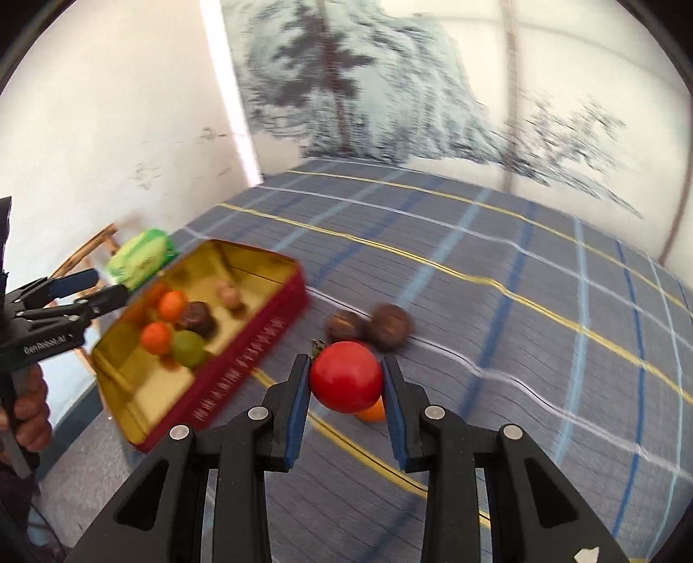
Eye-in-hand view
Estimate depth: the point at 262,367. 23.5 centimeters
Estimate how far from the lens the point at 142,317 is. 26.9 centimeters
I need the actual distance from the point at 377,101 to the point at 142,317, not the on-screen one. 72.8 centimeters
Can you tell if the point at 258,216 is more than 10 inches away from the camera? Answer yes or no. yes
